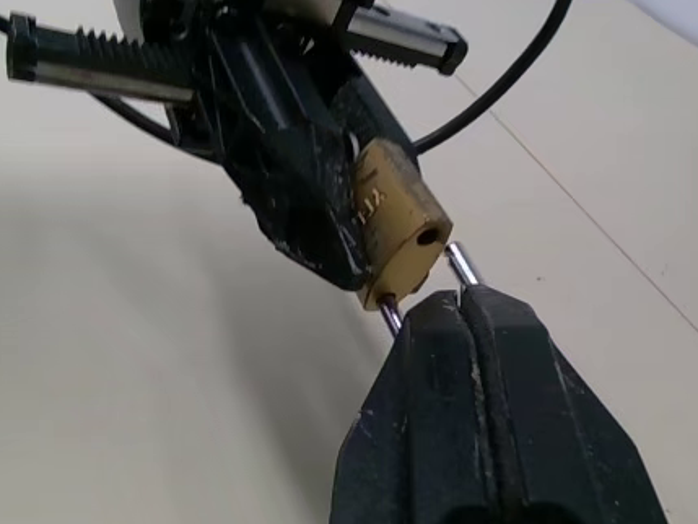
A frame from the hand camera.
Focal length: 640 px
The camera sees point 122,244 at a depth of 0.325 m.
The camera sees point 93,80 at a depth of 0.145 m.
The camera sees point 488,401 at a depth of 0.067 m.
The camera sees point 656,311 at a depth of 0.345 m.
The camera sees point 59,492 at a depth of 0.228 m.
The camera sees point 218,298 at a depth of 0.308 m.
